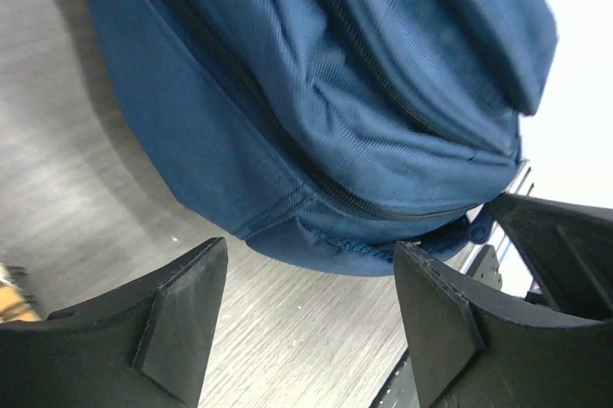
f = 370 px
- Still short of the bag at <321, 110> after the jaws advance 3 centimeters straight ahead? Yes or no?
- No
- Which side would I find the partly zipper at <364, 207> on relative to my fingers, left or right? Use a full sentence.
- With the gripper as reference, the partly zipper at <364, 207> sits to the right.
